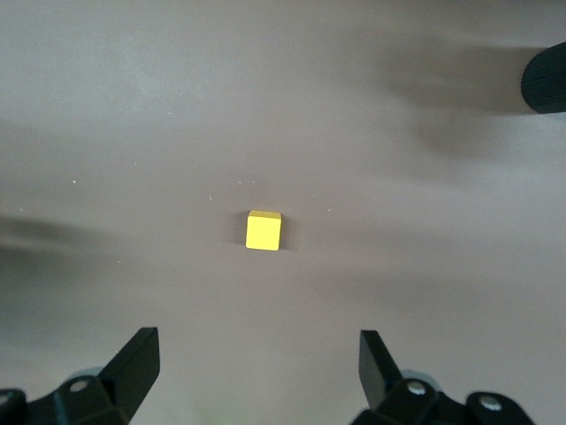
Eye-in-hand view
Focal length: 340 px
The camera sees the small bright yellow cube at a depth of 519 millimeters.
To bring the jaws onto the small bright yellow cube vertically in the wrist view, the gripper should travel 4 millimeters up.
